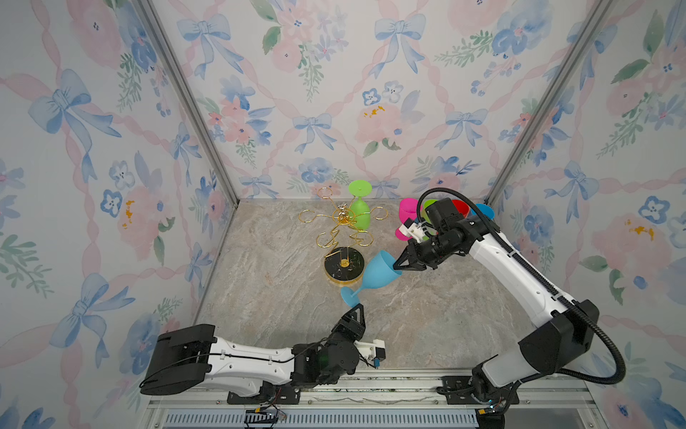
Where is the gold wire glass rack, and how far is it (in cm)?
(344, 262), 99.9 cm
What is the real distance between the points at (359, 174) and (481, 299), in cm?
67.7
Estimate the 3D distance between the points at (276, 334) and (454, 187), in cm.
96.9
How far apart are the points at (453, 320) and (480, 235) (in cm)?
46.8
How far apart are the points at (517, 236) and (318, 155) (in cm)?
86.9
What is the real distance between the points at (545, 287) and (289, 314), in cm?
72.0
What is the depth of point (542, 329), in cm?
43.2
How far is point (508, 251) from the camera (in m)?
0.51
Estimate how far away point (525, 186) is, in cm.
103.9
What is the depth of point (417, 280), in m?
0.99
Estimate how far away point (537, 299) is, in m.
0.45
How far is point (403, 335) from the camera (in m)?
0.86
